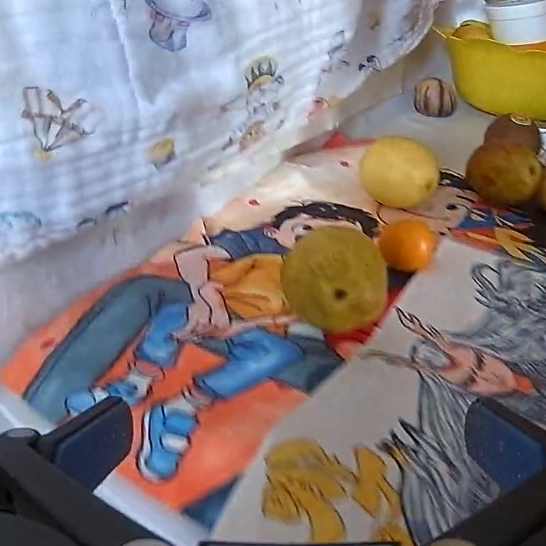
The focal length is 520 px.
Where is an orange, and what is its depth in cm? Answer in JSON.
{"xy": [405, 242], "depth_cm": 30.5}
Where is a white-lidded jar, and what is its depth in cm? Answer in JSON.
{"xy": [518, 14], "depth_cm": 49.8}
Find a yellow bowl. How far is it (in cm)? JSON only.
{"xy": [499, 78], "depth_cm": 53.0}
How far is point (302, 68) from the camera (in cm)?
33.0
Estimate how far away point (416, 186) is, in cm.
36.7
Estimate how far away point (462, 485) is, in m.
0.179
